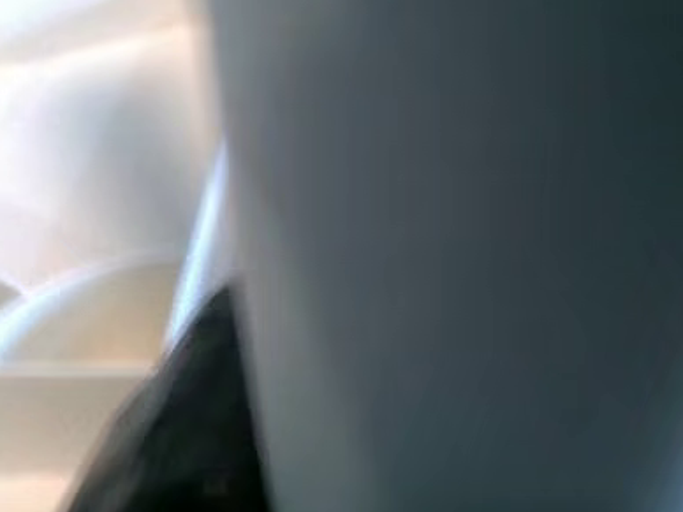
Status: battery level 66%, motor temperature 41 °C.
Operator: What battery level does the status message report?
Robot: The reported battery level is 66%.
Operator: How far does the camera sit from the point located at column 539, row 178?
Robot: 5.0 centimeters.
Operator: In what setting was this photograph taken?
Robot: Unclear; the background is pale and blurred.
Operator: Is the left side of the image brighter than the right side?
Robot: Yes, it is brighter.
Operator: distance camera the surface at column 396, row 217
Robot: 5.5 centimeters.
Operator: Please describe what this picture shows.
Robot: The picture is a blurred close view in which a large, smooth dark grey surface fills most of the frame, with a black shape at the lower left and a bright, pale area with curved and straight edges behind it.
